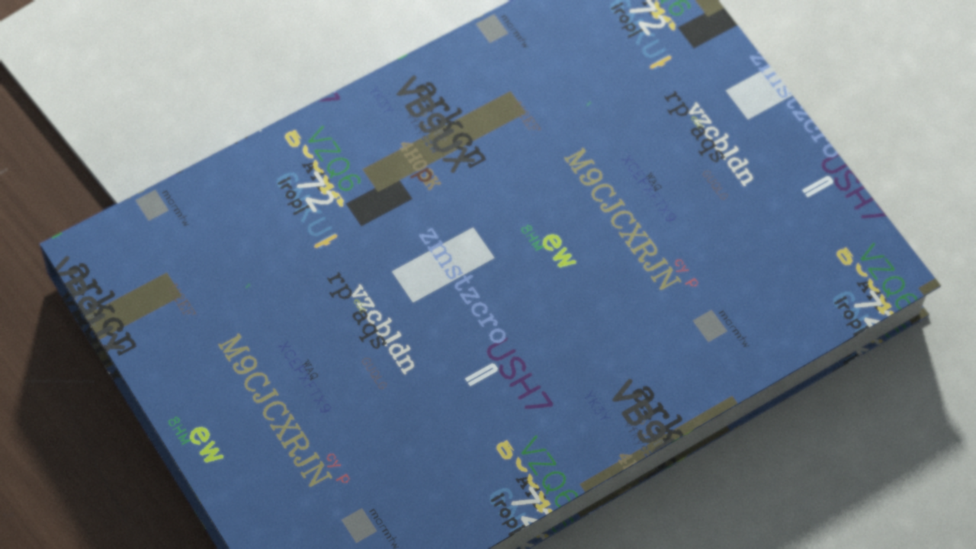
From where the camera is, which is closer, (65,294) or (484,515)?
(484,515)

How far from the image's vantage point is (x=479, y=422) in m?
0.621

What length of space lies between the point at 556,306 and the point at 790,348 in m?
0.056

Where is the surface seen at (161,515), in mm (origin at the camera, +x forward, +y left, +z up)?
(628, 77, -57)

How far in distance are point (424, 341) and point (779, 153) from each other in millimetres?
101

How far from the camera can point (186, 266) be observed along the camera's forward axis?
637 mm

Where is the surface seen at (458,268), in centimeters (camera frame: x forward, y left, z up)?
(63.9, 0.7, 0.1)

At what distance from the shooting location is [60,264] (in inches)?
25.04

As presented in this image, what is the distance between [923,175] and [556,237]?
9.9 centimetres

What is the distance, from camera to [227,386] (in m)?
0.623

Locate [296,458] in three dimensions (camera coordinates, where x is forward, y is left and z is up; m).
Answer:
(0.615, 0.044, -0.042)

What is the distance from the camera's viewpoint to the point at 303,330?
630 mm

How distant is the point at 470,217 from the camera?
2.116ft

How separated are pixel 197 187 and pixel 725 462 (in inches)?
5.63

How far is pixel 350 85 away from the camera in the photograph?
2.167 feet

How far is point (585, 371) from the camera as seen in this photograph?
627mm

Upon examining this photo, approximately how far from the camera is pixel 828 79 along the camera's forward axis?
2.248 ft

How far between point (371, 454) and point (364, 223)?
6.0cm

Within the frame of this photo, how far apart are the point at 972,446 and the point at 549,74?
0.451 ft

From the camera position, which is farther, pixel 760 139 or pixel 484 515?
pixel 760 139
